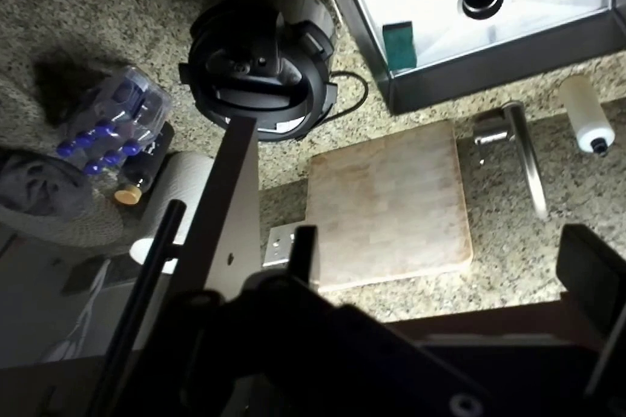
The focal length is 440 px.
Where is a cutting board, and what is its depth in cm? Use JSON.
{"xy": [387, 205], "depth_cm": 99.8}
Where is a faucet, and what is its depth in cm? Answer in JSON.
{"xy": [527, 163], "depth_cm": 73.3}
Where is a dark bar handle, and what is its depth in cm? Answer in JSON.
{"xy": [145, 283], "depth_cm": 26.4}
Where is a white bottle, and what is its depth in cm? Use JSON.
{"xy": [582, 108], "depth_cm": 91.1}
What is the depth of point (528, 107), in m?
1.03
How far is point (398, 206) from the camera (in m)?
0.98
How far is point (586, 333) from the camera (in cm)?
43.1
